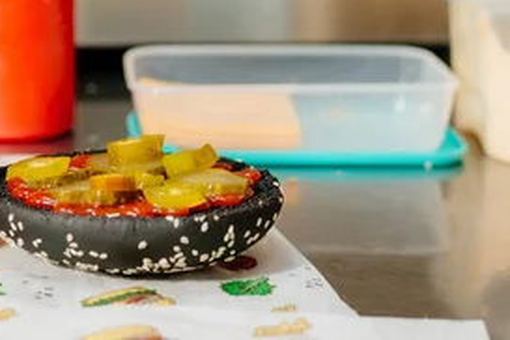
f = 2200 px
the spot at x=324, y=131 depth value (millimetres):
1076
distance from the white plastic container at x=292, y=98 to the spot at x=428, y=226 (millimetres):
121
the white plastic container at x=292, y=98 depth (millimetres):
1075
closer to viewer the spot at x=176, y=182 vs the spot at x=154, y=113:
spot at x=176, y=182
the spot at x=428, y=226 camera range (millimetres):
976
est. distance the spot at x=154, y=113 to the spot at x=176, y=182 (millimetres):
181
